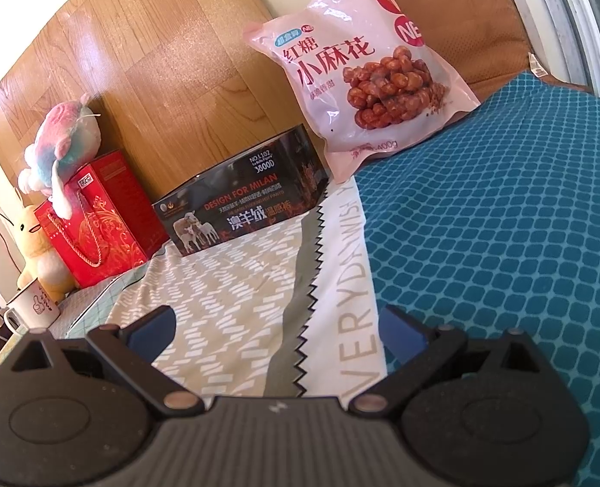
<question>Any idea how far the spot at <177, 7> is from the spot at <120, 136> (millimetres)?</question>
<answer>roughly 257 mm</answer>
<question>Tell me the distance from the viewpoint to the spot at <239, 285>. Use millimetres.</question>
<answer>roughly 261 mm</answer>
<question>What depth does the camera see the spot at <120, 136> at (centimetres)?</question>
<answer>roughly 50 cm</answer>
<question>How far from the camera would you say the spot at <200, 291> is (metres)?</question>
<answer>roughly 0.29 m</answer>
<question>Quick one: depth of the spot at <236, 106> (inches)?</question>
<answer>roughly 18 in</answer>
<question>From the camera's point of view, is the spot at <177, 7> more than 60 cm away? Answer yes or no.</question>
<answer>no</answer>
